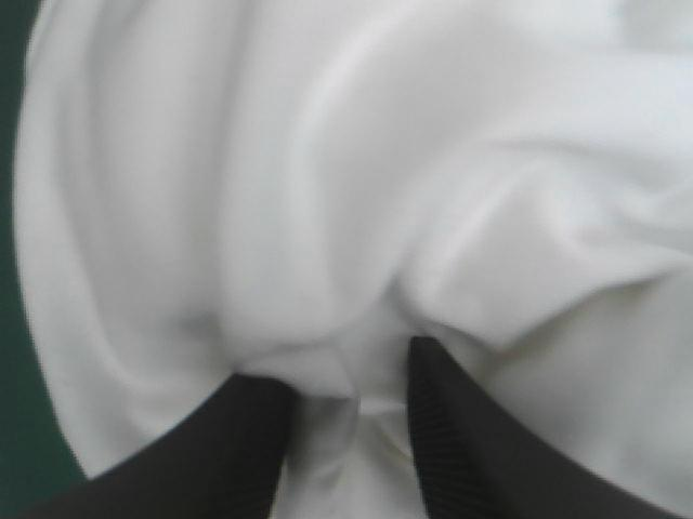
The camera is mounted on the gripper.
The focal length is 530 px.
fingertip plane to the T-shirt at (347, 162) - 5 mm
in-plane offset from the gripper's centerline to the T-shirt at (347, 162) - left 1 mm / up 48 mm
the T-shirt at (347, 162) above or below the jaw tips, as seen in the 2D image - above
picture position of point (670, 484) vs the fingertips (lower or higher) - lower
